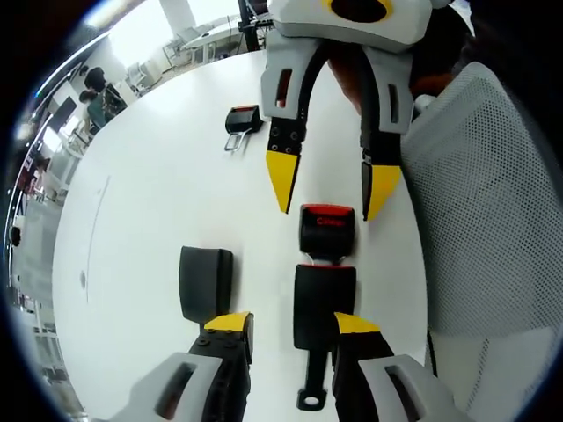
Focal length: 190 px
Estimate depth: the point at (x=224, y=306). around 0.155 m
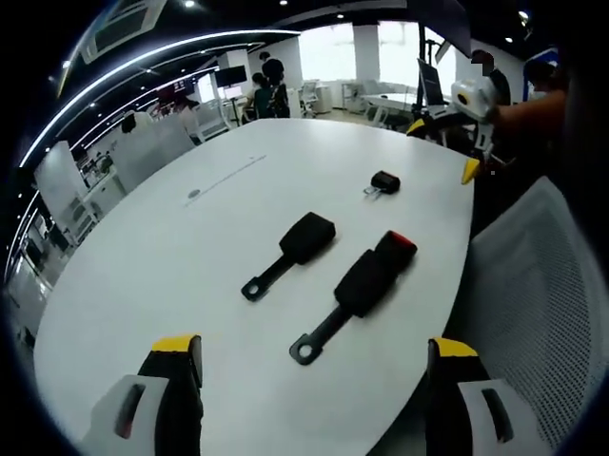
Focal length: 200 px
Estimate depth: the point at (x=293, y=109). around 3.023 m
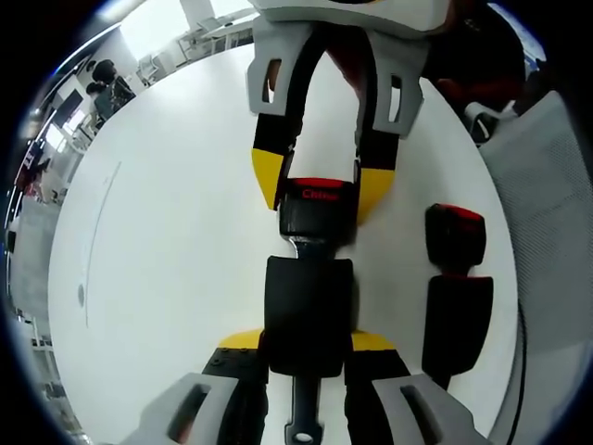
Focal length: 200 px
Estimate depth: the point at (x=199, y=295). around 0.138 m
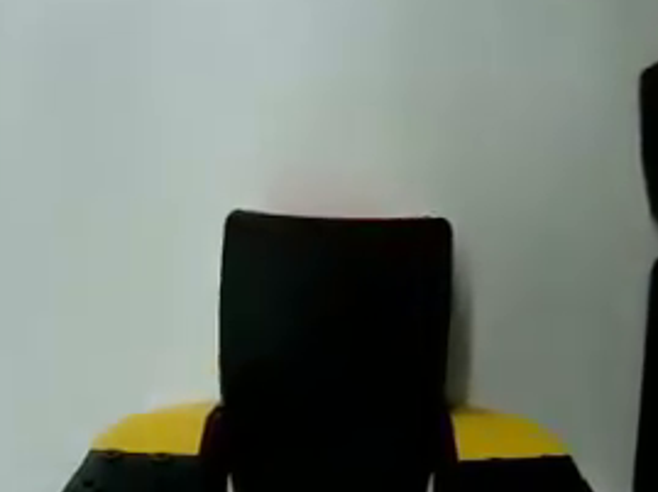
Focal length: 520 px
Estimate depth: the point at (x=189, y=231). around 0.144 m
